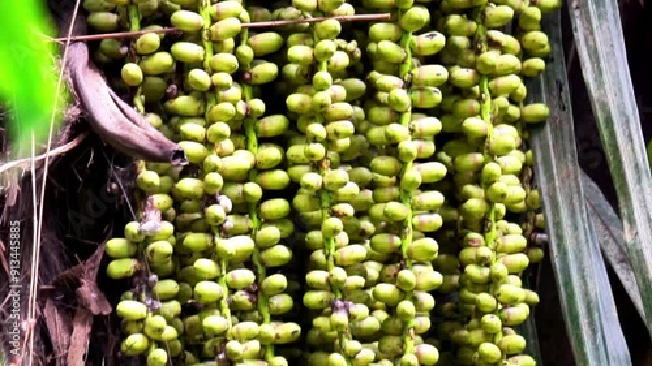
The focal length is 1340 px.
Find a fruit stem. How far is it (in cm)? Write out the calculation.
Position in the image: (487, 154)
Edges: (479, 8), (497, 362)
Size in pixels = sqrt((497 - 479)^2 + (362 - 8)^2) = 354 px
Real size ≈ 41.0 cm
Depth = focal length * real size / size in pixels = 1340 * 41.0 / 354 = 155.2 cm
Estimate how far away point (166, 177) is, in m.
1.47
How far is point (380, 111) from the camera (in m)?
1.52
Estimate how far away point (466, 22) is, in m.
1.54
